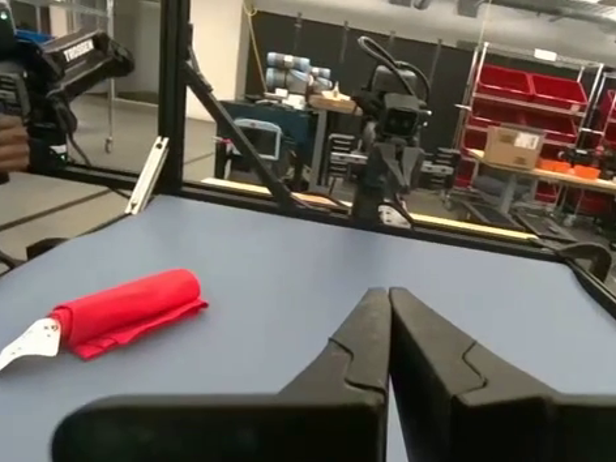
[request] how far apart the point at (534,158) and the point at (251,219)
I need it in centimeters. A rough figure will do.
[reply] 245 cm
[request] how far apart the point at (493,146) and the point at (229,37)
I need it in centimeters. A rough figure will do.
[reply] 285 cm
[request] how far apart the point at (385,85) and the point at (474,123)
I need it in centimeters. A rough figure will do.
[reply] 324 cm
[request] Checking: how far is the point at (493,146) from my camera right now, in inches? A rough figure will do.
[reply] 103 in
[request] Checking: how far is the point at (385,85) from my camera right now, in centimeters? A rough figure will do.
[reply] 59 cm
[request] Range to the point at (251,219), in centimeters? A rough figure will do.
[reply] 70 cm
